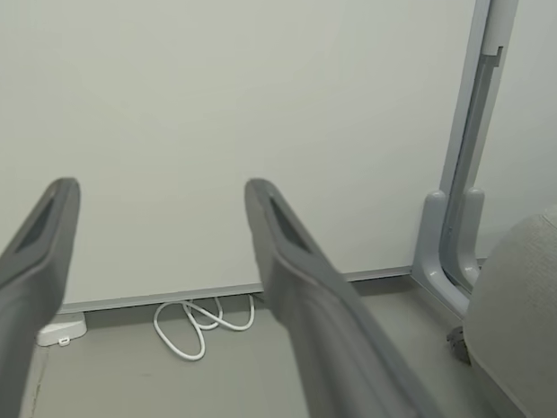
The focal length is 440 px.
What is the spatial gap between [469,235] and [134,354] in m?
0.685

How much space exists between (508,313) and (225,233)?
0.420 metres

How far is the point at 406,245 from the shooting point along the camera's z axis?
0.943 meters

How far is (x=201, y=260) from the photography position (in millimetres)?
809

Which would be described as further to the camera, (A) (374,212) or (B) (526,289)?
(A) (374,212)

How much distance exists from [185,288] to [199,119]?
0.329 m

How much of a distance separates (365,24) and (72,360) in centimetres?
75.4

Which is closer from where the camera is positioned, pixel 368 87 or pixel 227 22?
pixel 227 22

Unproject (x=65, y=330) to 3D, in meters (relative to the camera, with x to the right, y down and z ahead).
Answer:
(-0.391, 0.230, 0.776)

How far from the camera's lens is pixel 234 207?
30.67 inches

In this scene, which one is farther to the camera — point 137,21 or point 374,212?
point 374,212

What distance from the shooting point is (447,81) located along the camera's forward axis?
80.0 cm

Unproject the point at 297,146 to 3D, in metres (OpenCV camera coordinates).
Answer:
(0.032, -0.107, 0.765)

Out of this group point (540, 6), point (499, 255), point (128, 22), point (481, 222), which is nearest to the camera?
point (128, 22)

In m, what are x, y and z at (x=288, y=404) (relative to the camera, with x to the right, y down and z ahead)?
(0.012, 0.305, 0.739)

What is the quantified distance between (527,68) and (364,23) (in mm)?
325

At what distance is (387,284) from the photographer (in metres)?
1.036

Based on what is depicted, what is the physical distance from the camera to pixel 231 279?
84.9 centimetres

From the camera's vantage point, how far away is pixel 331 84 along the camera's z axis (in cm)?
73.2

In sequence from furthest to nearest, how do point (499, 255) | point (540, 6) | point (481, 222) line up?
1. point (481, 222)
2. point (540, 6)
3. point (499, 255)

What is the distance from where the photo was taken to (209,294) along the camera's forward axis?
33.35 inches

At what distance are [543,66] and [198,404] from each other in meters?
0.820

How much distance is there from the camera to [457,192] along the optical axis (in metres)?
0.926
